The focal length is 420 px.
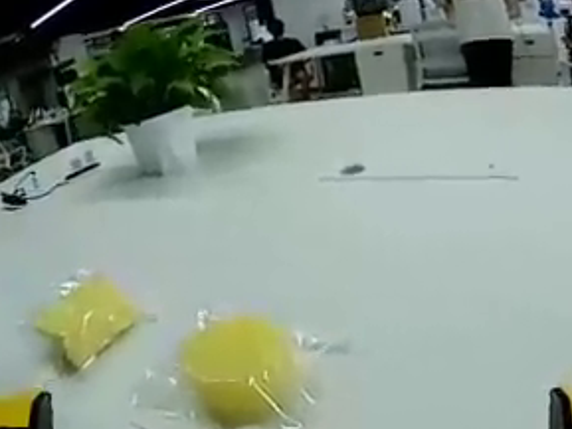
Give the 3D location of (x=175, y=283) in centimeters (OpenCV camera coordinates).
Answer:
(-12.6, 7.9, 45.9)

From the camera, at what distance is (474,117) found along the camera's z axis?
766mm

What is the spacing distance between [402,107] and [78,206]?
0.786m

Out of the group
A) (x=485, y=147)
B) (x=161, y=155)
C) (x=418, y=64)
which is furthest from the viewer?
(x=418, y=64)

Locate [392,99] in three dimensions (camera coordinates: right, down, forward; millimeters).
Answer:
(284, -307, 1059)

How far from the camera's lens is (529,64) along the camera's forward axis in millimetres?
2395

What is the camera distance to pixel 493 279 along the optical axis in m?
0.334

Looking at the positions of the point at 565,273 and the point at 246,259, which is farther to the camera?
the point at 246,259

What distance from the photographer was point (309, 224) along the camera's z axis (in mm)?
519

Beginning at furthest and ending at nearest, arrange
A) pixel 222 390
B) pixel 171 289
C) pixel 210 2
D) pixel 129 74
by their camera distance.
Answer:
pixel 210 2 > pixel 129 74 > pixel 171 289 > pixel 222 390

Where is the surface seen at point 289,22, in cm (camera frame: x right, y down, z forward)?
(3.7, -256.9, 517.1)

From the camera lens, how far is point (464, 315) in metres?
0.308

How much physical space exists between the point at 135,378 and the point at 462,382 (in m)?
0.265

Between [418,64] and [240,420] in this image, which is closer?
[240,420]

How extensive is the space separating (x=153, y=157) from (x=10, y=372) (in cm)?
58.9

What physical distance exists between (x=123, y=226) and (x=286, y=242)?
12.75 inches

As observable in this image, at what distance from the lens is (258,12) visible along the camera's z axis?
5.349m

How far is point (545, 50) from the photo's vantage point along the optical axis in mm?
2321

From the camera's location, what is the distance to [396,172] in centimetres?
60.0

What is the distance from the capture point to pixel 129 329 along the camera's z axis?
1.299ft

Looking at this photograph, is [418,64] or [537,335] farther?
[418,64]

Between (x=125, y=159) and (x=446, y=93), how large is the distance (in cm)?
92.5

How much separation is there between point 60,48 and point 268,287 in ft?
21.480
